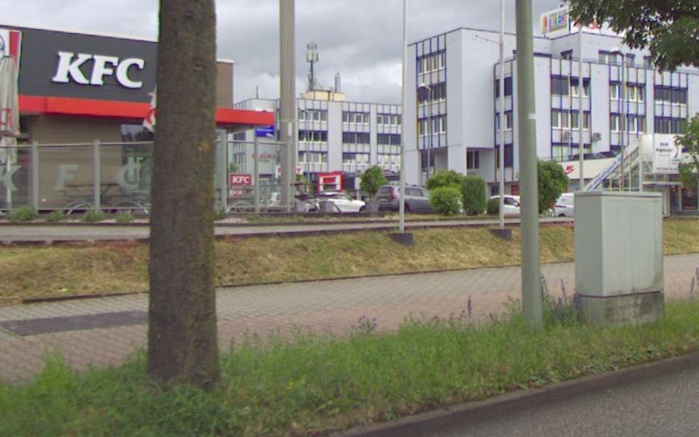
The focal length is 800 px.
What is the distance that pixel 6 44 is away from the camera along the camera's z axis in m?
24.2

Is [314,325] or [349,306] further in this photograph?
[349,306]

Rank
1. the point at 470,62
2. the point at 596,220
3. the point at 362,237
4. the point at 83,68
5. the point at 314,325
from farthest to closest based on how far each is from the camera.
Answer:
the point at 470,62 → the point at 83,68 → the point at 362,237 → the point at 314,325 → the point at 596,220

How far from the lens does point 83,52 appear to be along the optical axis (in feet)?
83.3

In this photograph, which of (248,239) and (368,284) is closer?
(368,284)

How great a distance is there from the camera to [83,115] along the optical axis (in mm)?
25529

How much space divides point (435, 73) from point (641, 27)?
6781 centimetres

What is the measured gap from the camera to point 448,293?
37.3 feet

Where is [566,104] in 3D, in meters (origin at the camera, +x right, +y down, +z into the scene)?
(19.92, -10.02, 73.86)

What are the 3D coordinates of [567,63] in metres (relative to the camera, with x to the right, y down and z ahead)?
(19.97, -13.70, 73.78)

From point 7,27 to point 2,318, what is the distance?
58.6 feet

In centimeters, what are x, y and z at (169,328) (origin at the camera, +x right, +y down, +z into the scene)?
(-188, 111, 841)

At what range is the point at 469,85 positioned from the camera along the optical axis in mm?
74498

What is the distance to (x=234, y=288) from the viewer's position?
11653 mm

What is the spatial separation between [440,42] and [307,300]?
2731 inches

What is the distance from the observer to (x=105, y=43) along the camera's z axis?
2592 cm

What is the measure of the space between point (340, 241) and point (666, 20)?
6.91 m

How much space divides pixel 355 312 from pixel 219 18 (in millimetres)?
5326

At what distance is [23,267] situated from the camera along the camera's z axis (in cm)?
1107

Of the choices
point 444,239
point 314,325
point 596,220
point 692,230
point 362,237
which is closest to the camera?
point 596,220

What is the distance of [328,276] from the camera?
13.1 metres

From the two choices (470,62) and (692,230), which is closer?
(692,230)

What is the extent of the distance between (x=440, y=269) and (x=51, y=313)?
7.37 metres
